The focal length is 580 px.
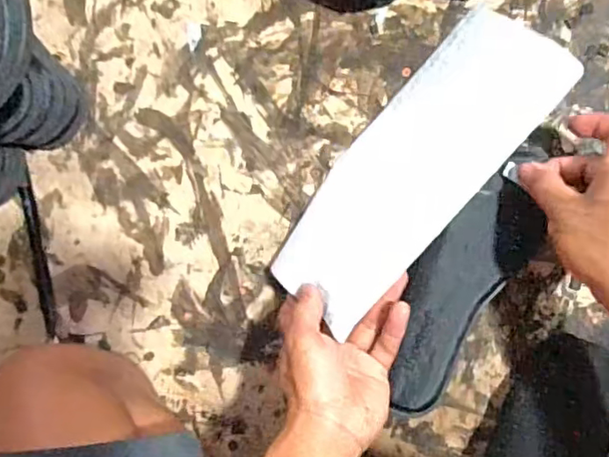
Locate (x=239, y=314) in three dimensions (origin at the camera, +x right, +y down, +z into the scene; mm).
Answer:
(-57, 78, 536)

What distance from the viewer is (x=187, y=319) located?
550mm

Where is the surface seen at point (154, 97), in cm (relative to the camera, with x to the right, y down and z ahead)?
(-13.4, -11.9, 54.8)

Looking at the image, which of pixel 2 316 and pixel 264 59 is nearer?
pixel 264 59

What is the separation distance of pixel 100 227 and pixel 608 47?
0.483 meters

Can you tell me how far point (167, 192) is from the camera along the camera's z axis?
1.803ft

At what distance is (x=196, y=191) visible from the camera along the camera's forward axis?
54.2 cm

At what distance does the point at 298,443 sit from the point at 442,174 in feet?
0.762

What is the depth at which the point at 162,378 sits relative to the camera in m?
0.559

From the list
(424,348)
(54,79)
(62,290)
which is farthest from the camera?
(62,290)

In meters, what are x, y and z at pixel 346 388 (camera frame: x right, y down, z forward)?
(0.030, 0.112, 0.399)

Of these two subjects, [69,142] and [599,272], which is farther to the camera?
[69,142]

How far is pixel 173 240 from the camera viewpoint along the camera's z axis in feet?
1.805

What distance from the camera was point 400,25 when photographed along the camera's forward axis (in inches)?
19.64

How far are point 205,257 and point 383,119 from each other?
0.205 meters

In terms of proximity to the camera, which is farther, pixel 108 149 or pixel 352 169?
pixel 108 149

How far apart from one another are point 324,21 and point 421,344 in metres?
0.294

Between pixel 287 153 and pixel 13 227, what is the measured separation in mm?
272

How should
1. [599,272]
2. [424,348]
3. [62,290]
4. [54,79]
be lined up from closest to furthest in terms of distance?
[599,272] < [424,348] < [54,79] < [62,290]

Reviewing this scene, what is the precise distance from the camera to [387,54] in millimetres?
502

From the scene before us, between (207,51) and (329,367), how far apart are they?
30.7 cm

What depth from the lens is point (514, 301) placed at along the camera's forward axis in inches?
19.09

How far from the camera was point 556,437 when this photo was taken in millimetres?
453
